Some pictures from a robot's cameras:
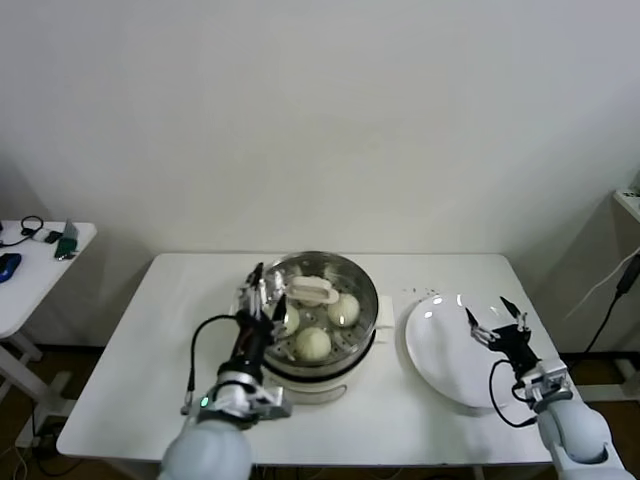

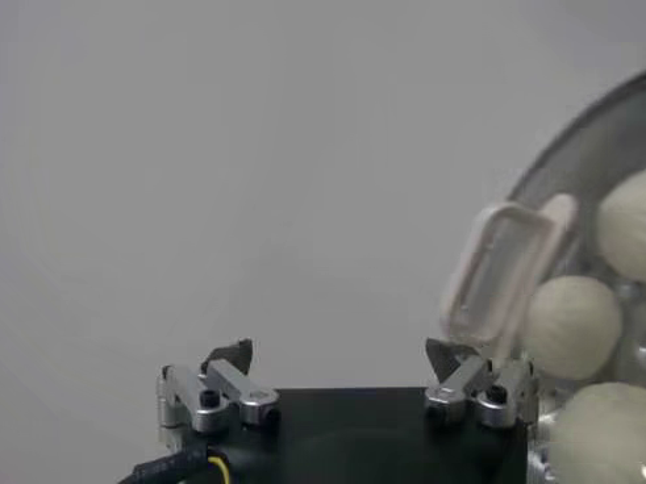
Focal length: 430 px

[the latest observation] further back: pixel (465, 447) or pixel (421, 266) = pixel (421, 266)
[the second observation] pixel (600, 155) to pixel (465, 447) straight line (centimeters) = 28.8
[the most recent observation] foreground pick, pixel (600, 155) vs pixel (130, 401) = pixel (600, 155)
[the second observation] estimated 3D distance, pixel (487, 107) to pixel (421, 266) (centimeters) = 25.1
